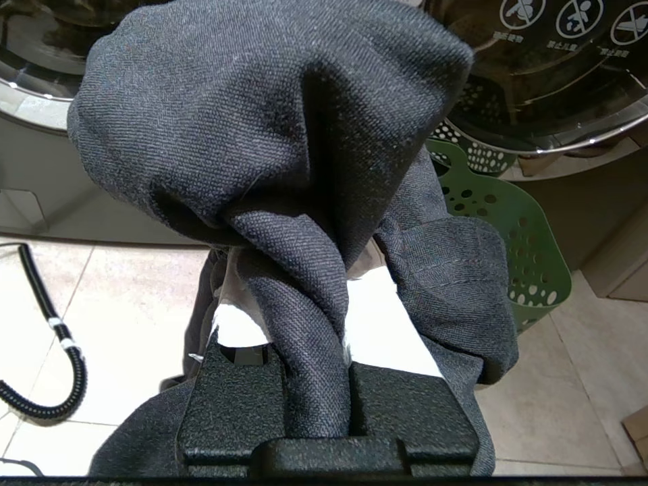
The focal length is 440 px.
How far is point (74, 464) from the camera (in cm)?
64.6
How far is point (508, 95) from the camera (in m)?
0.638
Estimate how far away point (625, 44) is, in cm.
58.3
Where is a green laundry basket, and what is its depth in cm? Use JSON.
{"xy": [484, 198], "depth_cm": 73.8}
